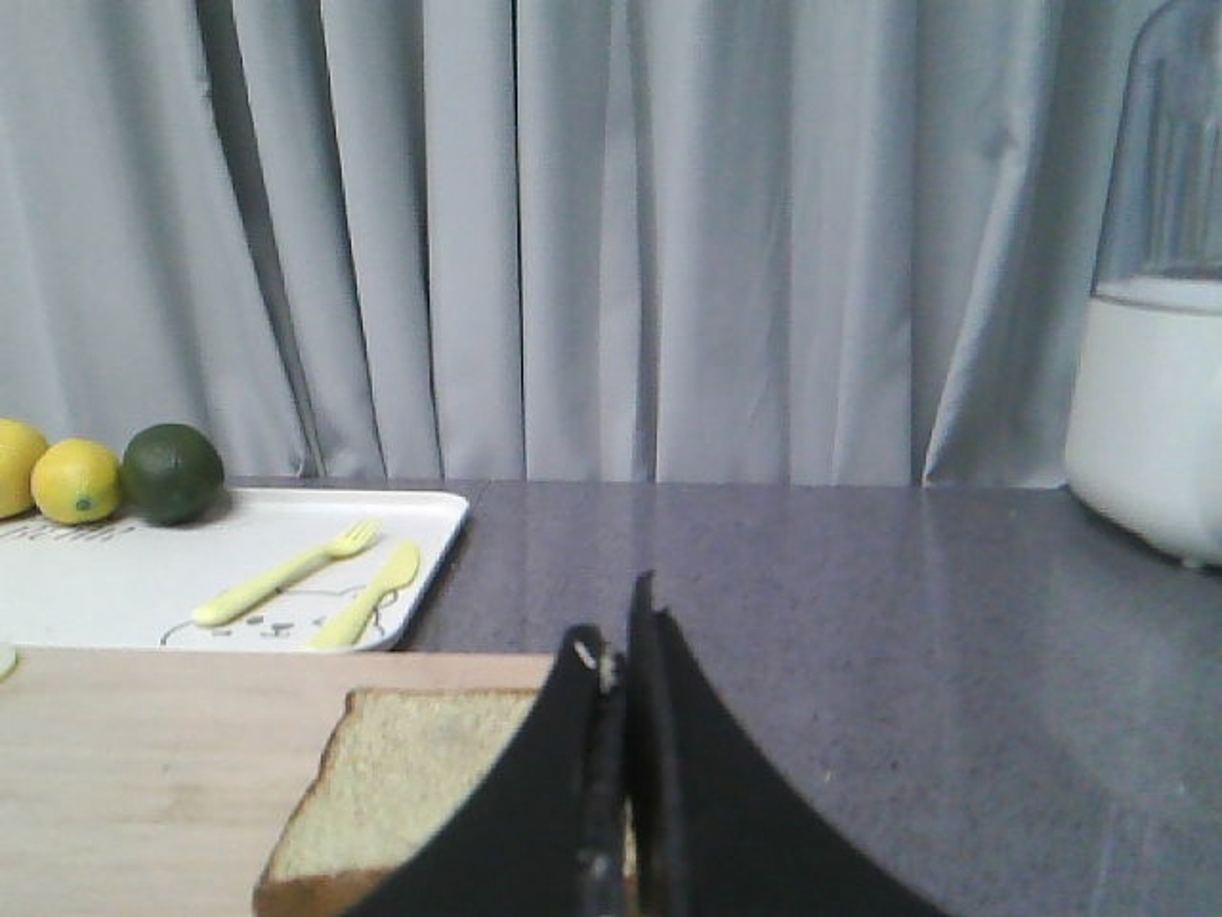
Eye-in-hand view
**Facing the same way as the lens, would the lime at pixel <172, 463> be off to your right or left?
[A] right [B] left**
B

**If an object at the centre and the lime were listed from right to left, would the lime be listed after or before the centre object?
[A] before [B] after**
B

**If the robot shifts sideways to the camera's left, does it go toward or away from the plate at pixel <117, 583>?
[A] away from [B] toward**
B

